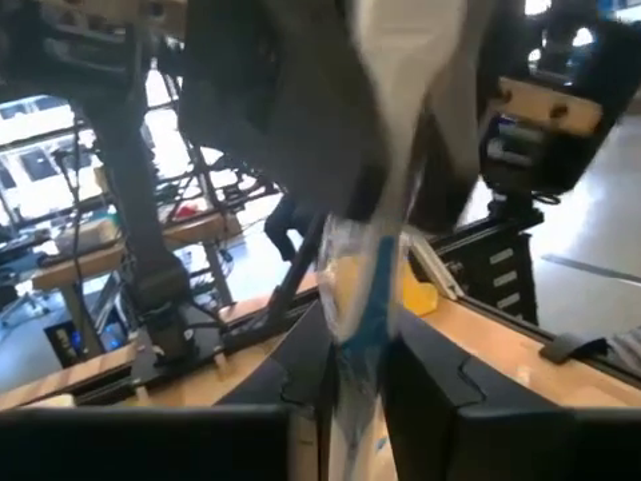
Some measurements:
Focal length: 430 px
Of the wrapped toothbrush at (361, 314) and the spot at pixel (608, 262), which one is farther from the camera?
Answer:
The spot at pixel (608, 262)
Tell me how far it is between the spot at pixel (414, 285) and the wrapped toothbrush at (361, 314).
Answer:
0.51 m
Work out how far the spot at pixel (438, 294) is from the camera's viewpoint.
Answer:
0.60 m
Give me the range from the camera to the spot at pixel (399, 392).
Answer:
0.08 m
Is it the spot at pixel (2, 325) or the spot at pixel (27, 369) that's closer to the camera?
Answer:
The spot at pixel (27, 369)
